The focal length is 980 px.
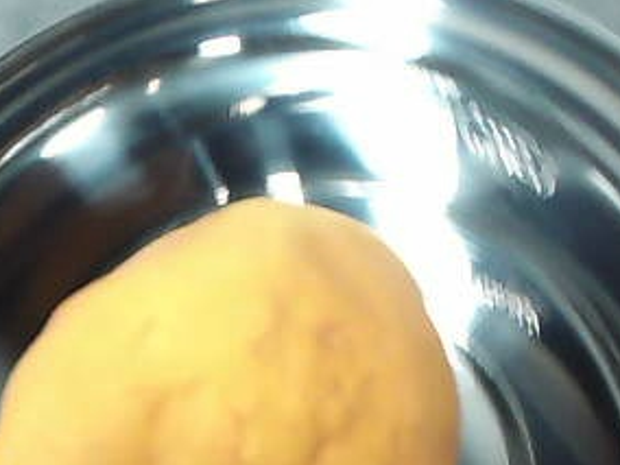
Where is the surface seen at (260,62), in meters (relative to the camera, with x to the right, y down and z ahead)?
(-0.012, -0.042, 0.251)

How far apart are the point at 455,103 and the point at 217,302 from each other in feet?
0.509

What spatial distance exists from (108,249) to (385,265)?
0.175m

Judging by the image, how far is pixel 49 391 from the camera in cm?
9.6

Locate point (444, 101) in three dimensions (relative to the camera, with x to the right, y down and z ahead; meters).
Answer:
(0.031, -0.031, 0.243)

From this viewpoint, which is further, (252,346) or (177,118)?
(177,118)

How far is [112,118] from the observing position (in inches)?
10.23

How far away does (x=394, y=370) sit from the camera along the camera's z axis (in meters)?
0.102

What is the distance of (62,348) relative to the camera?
99mm

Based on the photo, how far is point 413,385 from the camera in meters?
0.103

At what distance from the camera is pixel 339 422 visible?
9.5cm

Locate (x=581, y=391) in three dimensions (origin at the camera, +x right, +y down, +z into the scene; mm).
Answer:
(68, 40, 252)

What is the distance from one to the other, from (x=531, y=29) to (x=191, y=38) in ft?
0.267

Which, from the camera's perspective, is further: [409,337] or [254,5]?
[254,5]

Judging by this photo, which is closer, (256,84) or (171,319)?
(171,319)

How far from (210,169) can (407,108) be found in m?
0.056

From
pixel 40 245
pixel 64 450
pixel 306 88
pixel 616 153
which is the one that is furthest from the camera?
pixel 40 245

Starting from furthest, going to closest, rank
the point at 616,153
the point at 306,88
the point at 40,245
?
the point at 40,245, the point at 306,88, the point at 616,153

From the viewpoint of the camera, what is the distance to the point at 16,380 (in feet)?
0.332

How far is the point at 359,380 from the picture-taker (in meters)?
0.098

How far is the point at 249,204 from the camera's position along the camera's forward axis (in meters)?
0.114

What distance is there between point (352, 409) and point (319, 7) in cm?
16.0

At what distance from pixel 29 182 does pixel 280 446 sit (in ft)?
0.625
